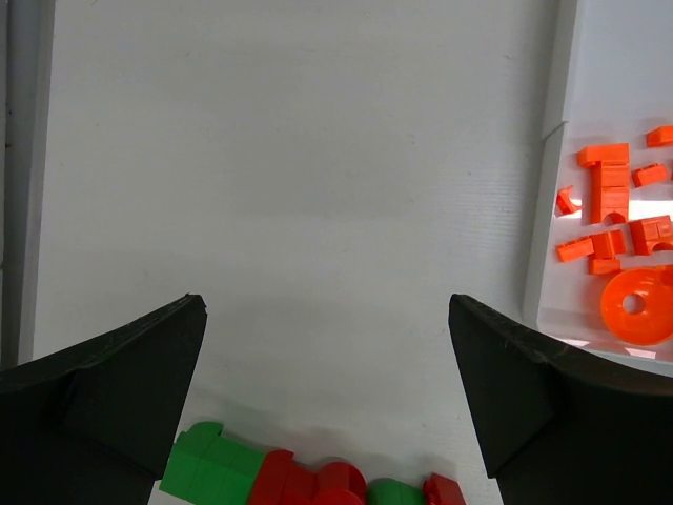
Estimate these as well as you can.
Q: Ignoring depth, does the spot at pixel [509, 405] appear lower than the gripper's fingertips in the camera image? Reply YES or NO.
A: YES
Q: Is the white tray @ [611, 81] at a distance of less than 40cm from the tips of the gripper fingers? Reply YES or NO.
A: YES
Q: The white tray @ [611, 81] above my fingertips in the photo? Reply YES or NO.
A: YES
